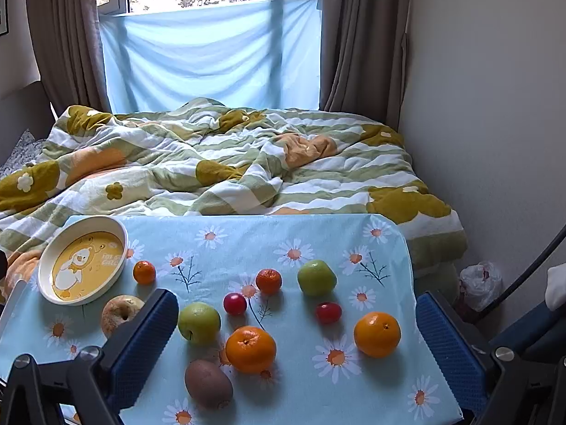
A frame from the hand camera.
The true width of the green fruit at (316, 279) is 48 millimetres.
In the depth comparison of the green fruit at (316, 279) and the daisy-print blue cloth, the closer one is the daisy-print blue cloth.
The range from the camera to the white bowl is 440 millimetres.
